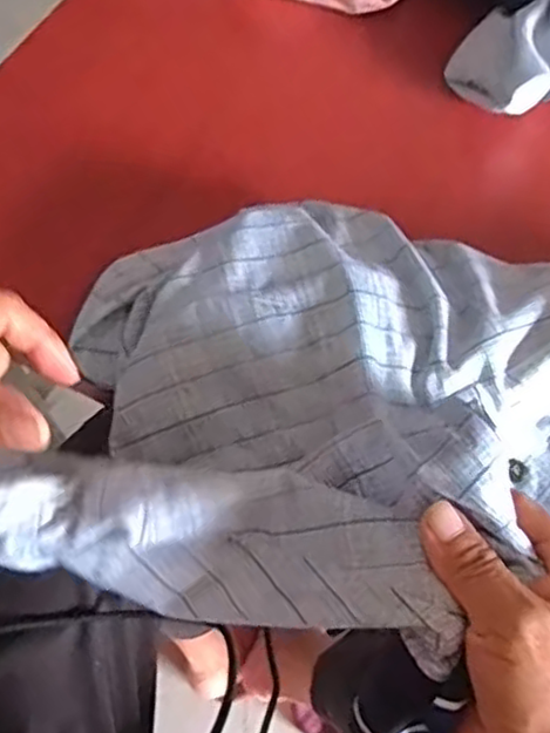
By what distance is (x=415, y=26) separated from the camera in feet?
1.883

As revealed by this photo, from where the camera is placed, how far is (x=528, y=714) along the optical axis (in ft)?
0.818

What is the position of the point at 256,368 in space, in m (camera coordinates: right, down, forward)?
(-0.009, 0.003, 0.388)

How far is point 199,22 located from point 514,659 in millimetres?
480

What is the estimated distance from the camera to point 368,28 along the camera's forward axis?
578 mm

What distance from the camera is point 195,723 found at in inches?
31.68

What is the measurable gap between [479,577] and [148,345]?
0.668ft

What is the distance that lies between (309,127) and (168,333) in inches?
8.31

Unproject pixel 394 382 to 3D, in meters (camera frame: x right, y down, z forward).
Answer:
(0.059, 0.009, 0.380)

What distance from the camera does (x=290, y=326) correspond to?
1.280ft

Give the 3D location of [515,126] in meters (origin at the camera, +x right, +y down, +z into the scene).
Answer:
(0.163, -0.160, 0.540)

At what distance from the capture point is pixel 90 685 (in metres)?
0.442

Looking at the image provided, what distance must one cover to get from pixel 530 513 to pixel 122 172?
1.117 feet

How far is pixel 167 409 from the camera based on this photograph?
0.391 m

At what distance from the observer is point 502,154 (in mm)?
532

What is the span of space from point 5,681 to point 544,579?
11.75 inches

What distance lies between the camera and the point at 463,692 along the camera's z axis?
0.278 meters
